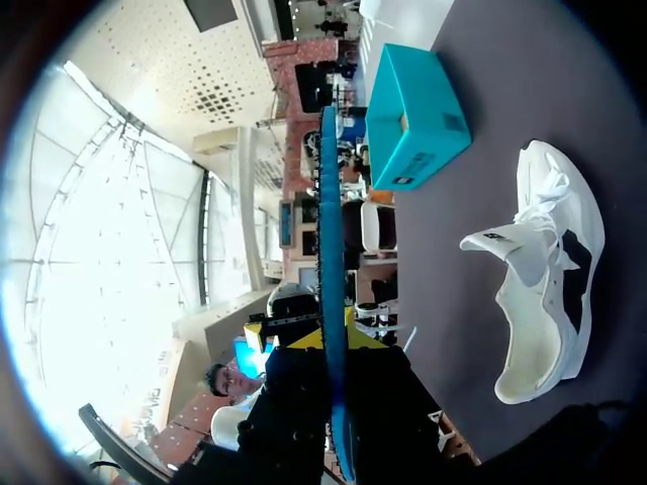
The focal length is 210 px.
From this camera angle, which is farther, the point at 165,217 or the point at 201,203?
the point at 201,203

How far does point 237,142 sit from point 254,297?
572.0 cm

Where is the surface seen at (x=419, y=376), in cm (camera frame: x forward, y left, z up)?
(60.1, -27.8, -44.2)

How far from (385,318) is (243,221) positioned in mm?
6129

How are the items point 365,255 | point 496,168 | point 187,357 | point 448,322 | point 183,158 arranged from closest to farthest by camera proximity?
point 496,168 → point 448,322 → point 365,255 → point 187,357 → point 183,158

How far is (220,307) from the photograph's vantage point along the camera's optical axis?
6.924 meters

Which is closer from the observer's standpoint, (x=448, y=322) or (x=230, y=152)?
(x=448, y=322)

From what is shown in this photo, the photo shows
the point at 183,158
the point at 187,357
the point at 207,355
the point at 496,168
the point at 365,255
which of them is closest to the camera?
the point at 496,168

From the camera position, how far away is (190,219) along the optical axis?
6726 millimetres

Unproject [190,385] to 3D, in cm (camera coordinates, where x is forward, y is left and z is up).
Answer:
(395.8, 416.6, -386.7)

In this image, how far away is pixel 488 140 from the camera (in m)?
0.270

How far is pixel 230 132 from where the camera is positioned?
6.210 m

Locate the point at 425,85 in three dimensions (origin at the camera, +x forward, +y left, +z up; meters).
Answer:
(0.316, -0.179, 0.336)

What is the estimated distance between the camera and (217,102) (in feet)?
17.244

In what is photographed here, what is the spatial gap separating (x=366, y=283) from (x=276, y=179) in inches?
242.79

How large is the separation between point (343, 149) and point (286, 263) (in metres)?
4.389

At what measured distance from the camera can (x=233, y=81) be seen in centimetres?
471.9

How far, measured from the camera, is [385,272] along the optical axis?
2.462 meters

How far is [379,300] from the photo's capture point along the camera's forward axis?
232.5 cm

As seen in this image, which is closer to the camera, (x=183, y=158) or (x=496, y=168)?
(x=496, y=168)

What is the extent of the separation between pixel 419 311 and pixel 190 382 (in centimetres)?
669.4

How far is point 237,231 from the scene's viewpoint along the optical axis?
726.1cm

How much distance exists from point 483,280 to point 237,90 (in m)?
7.938
